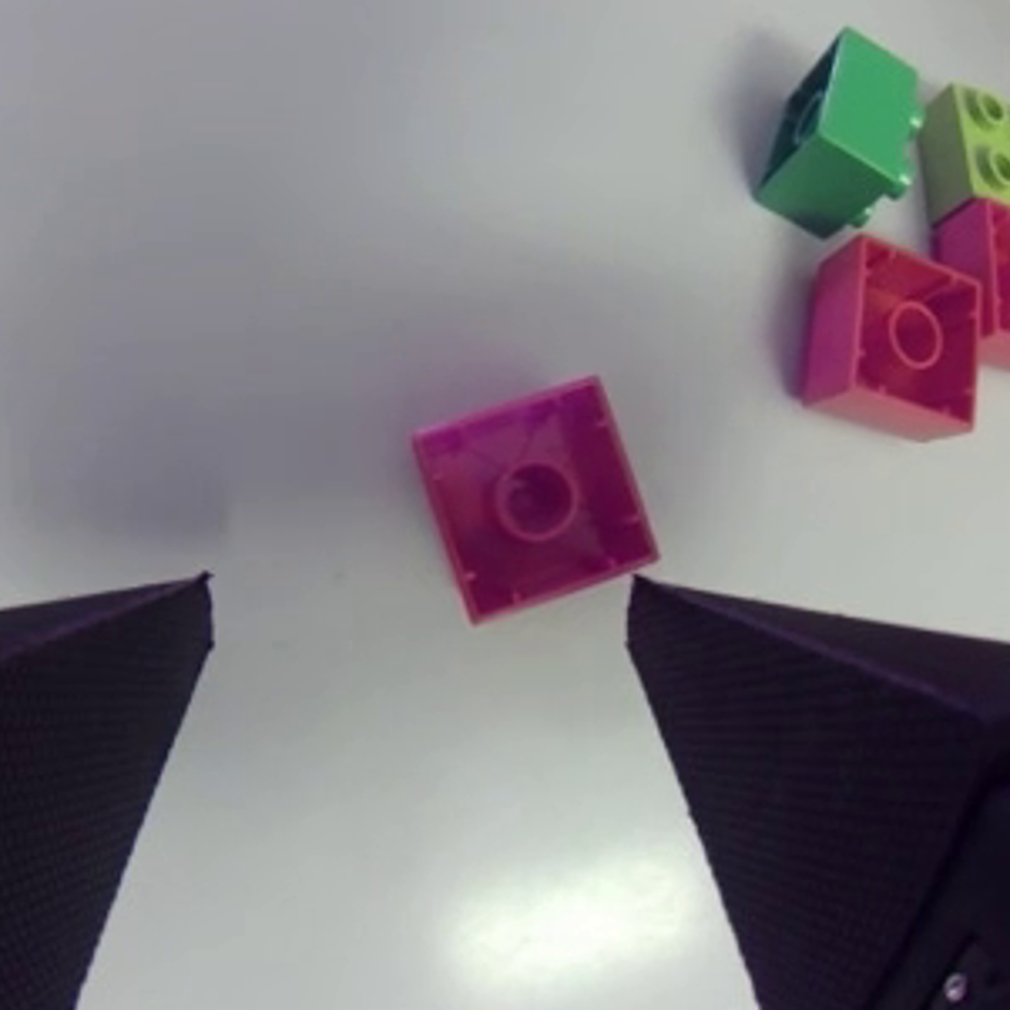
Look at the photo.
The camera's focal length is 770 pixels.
Prompt: Give me the direct distance from the green brick seen at (850, 119) to the red plastic brick seen at (538, 508). (in millimetres) Leave out the unit.
Response: 93

Prompt: To pick up the red plastic brick seen at (538, 508), how wide is it across? (in millimetres) Leave out the unit.
Response: 32

Prompt: Estimate depth: the red plastic brick seen at (538, 508). (in millimetres) Leave out the unit.
Response: 121

Prompt: please estimate depth for the magenta brick seen at (1001, 243)
(in millimetres) Leave out the unit.
Response: 134

